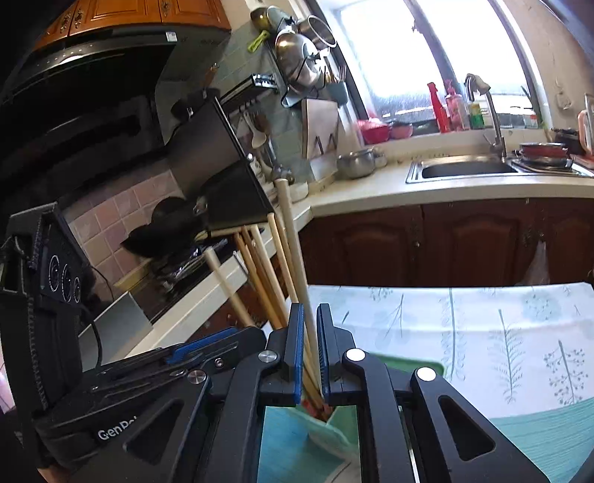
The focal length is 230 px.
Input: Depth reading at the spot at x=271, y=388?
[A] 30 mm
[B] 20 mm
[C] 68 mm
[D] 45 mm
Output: [C] 68 mm
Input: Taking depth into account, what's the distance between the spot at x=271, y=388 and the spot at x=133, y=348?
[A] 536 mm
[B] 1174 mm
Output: [A] 536 mm
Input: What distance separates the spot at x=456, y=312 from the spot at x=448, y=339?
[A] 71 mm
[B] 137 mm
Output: [A] 71 mm
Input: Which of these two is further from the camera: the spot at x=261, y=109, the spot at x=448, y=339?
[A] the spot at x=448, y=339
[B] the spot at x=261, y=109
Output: [B] the spot at x=261, y=109
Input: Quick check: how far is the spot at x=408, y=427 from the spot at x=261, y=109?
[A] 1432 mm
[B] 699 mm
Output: [A] 1432 mm
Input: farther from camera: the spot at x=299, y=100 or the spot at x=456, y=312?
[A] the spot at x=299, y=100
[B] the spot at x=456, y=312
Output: [A] the spot at x=299, y=100
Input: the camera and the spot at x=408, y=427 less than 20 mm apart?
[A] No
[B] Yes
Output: [A] No
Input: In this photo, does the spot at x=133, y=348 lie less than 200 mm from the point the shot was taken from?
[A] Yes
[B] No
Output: [B] No
